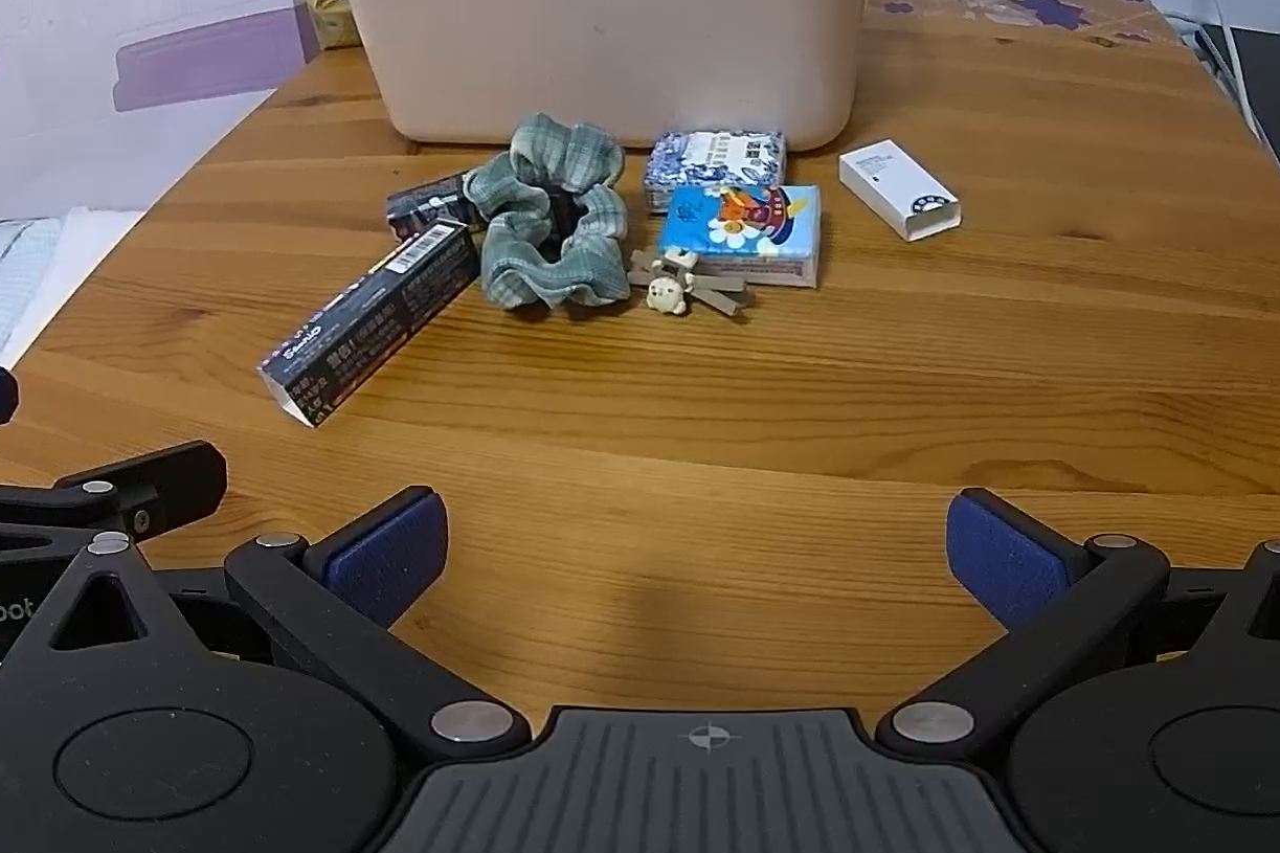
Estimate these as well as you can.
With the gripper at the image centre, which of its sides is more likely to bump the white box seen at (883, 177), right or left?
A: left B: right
B
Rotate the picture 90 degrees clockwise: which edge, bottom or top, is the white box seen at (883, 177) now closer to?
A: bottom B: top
A
